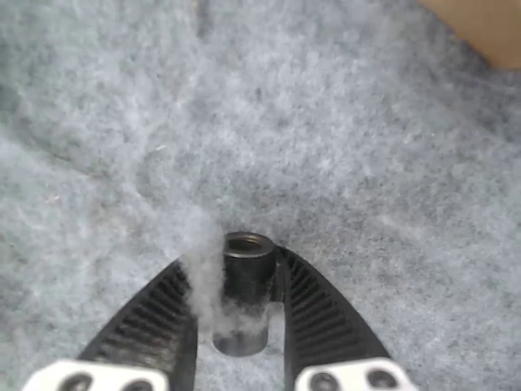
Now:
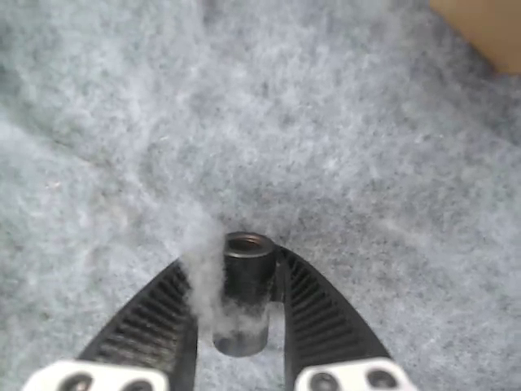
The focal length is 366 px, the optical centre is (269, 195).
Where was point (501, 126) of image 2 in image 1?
[495, 123]
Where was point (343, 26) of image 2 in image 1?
[331, 31]
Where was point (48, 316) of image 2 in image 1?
[53, 326]
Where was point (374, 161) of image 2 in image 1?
[366, 160]
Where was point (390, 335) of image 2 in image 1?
[393, 334]
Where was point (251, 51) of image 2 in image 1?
[243, 60]
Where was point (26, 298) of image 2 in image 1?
[31, 309]
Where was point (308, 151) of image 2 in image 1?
[302, 152]
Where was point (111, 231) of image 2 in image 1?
[112, 242]
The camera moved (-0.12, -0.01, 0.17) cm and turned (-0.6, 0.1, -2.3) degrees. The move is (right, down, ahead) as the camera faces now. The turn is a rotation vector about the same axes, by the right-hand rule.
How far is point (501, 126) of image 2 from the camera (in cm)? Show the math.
In image 1: (495, 123)
Lens distortion: small
Without the rotation = (495, 123) rotated by (0.6, -0.1, 2.3) degrees = (497, 128)
Disparity in x = 497 − 501 = -4 px, too small to triangulate
Estimated depth ≈ 11.4 cm
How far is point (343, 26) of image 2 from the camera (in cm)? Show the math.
In image 1: (331, 31)
Lens distortion: small
Without the rotation = (331, 31) rotated by (0.6, -0.1, 2.3) degrees = (337, 29)
Disparity in x = 337 − 343 = -6 px, too small to triangulate
Estimated depth ≈ 10.4 cm
